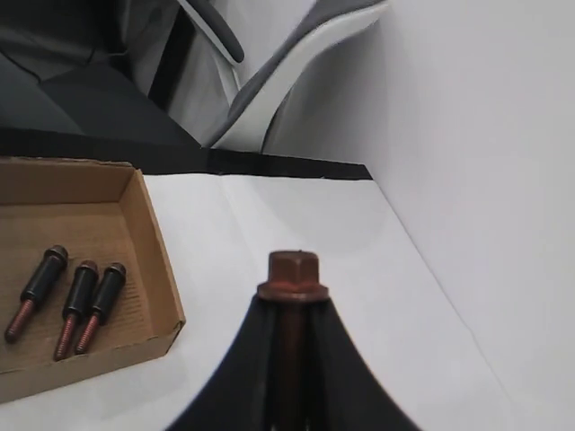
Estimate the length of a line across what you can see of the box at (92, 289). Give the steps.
Actual size ≈ 16.9 cm
Endpoints: (92, 162), (92, 376)
Apparent size = 376 − 162 = 214 px
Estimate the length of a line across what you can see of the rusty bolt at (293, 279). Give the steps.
Actual size ≈ 1.2 cm
Endpoints: (293, 250), (293, 302)
Apparent size = 302 − 250 = 52 px
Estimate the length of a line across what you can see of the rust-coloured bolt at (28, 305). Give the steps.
Actual size ≈ 7.4 cm
Endpoints: (7, 342), (62, 247)
Apparent size = √((62 − 7)² + (342 − 247)²) = 110 px
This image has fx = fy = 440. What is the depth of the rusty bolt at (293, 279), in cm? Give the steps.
Depth = focal length × actual size / apparent size = 440 × 1.2 / 52 = 10.2 cm
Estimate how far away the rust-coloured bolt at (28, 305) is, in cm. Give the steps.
Depth = focal length × actual size / apparent size = 440 × 7.4 / 110 = 29.6 cm
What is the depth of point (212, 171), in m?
0.51
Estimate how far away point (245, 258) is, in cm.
43.4
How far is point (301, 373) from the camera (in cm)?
10.2
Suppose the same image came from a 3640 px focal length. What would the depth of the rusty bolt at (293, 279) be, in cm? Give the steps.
Depth = focal length × actual size / apparent size = 3640 × 1.2 / 52 = 84.0 cm
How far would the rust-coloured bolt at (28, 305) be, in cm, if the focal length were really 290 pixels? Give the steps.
Depth = focal length × actual size / apparent size = 290 × 7.4 / 110 = 19.5 cm
